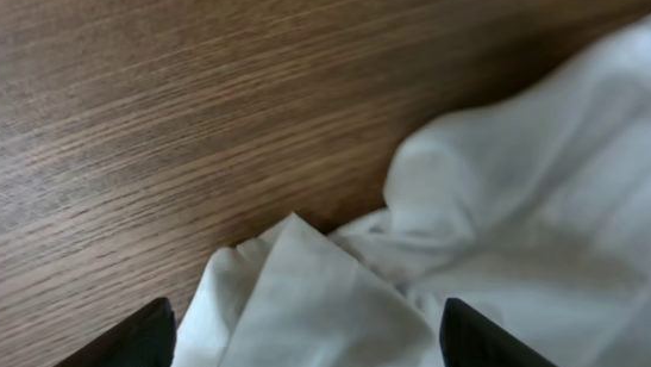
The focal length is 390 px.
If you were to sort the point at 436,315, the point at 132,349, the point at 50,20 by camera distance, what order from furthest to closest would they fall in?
1. the point at 436,315
2. the point at 50,20
3. the point at 132,349

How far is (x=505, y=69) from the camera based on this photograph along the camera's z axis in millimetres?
139

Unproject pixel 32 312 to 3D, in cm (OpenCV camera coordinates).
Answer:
(-9.1, 4.0, 11.6)

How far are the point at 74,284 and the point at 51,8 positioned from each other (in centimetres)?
8.3

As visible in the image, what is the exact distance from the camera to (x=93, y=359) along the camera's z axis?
0.063 m

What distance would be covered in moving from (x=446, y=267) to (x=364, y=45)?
81 millimetres

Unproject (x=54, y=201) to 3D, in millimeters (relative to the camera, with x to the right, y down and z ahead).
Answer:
(-83, 6, 114)

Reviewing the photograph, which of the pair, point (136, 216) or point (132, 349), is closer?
point (132, 349)

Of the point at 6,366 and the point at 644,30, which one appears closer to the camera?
the point at 6,366

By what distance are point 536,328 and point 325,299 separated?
3.11 inches

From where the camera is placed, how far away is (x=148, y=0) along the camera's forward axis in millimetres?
113

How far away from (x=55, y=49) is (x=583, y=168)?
0.181m

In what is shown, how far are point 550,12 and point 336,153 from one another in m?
0.094

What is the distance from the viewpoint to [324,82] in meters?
0.127

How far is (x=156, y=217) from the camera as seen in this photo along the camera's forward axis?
12.0 cm

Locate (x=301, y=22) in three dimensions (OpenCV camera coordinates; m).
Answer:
(-0.008, -0.052, 0.123)

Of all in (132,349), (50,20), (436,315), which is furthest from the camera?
(436,315)

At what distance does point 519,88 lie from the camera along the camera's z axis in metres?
0.141

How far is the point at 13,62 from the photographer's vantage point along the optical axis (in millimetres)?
108

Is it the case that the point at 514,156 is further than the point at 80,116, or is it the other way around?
the point at 514,156

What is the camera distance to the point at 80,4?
0.360 feet

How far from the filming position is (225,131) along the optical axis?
122 mm

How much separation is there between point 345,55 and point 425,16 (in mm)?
31
